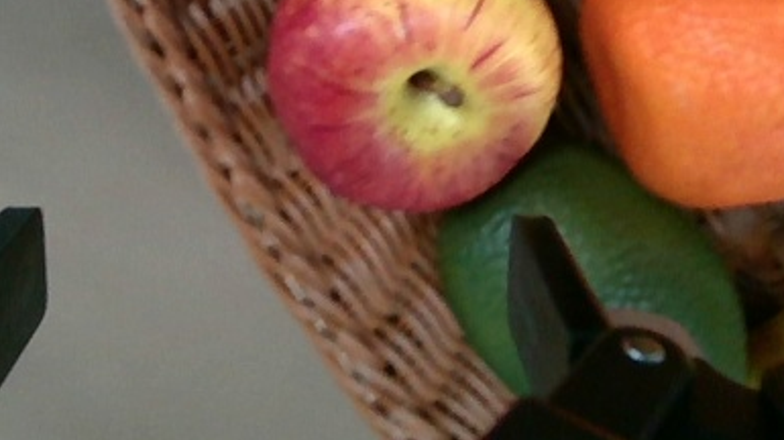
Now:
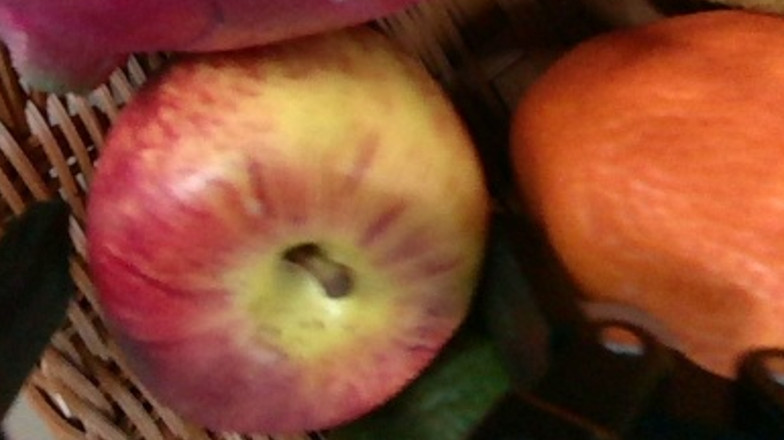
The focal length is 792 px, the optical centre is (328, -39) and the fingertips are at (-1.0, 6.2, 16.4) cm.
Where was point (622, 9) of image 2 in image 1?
out of view
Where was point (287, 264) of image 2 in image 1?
[413, 87]
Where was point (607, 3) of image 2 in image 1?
out of view
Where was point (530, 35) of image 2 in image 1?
out of view
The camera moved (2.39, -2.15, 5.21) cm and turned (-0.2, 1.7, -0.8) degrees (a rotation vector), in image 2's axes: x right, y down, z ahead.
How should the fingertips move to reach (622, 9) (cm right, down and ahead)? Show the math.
In image 1: out of view, so can't triangulate
Depth by eye ≈ 17.0 cm
Right of the camera = (x - centre x) × depth / focal length = (622 - 328) × 17.0 / 792 = 6.3 cm
Down from the camera = (y - centre y) × depth / focal length = (9 - (-39)) × 17.0 / 792 = 1.0 cm
From the fingertips = (right, down, depth) - fingertips = (6.3, 1.0, 17.0) - (-1.0, 6.2, 16.4) = (7.3, -5.2, 0.6) cm
Between the fingers? no
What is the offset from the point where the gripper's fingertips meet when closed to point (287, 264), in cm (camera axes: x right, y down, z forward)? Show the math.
In image 1: (413, 87)
Lens distortion: small
Without the rotation = (413, 87) rotated by (0.2, -1.7, 0.8) degrees = (388, 85)
Parallax in y = 85 - 264 = -179 px
Pixels from centre = 85 - (-39) = 124 px
Depth = (focal length × move down - pixels from centre × move ahead) / parallax = (792 × (-2.15) - 124 × 5.21) / (-179) = (-1702.8 - 646.04) / (-179) = -2348.84 / (-179) = 13.1 cm
Right of the camera = (x - centre x) × depth / focal length = (287 - 328) × 13.1 / 792 = -0.7 cm
Down from the camera = (y - centre y) × depth / focal length = (264 - (-39)) × 13.1 / 792 = 5.0 cm
From the fingertips = (right, down, depth) - fingertips = (-0.7, 5.0, 13.1) - (-1.0, 6.2, 16.4) = (0.3, -1.2, -3.3) cm
Between the fingers? maybe
